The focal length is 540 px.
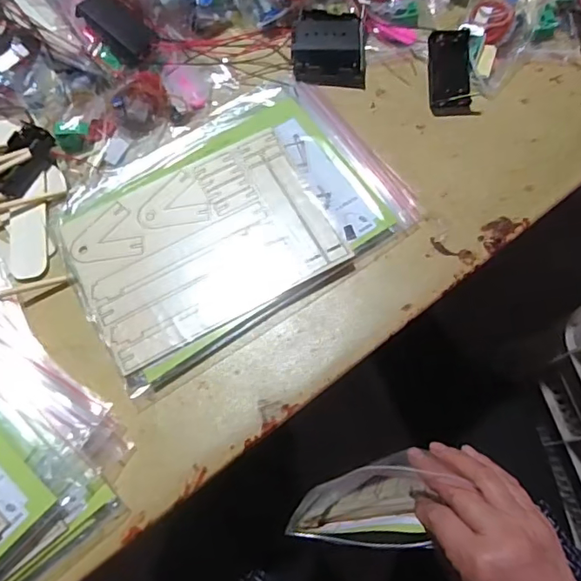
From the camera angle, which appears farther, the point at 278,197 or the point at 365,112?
the point at 365,112

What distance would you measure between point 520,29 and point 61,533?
0.504 m

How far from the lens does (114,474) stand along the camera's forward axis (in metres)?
0.347

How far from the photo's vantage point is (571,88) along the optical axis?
439 mm

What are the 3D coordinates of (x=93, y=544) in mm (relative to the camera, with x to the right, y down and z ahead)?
(-122, 157, 332)

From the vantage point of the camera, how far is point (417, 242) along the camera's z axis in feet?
1.312

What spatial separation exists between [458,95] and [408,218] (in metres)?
0.120

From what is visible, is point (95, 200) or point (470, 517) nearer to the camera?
point (470, 517)

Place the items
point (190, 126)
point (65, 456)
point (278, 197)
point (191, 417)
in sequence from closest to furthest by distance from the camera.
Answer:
point (65, 456)
point (191, 417)
point (278, 197)
point (190, 126)

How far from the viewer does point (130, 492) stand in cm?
34.4

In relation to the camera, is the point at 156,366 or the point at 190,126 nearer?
the point at 156,366

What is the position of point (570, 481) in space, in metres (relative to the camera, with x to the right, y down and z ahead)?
(0.344, 0.235, 0.658)

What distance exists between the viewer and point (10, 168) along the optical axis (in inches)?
16.01

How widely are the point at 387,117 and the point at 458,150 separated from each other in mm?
65

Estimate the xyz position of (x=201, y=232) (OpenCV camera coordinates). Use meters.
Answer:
(-0.066, -0.043, 0.393)

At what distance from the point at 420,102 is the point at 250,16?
16.4cm

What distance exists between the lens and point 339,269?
0.385 m

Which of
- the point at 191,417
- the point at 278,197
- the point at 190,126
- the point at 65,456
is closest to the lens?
the point at 65,456

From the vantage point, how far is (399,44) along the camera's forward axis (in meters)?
0.456

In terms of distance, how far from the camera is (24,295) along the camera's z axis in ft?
1.279

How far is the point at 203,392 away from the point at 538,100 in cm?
35.0

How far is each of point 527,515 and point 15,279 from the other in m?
0.393

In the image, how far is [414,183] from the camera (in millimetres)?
419
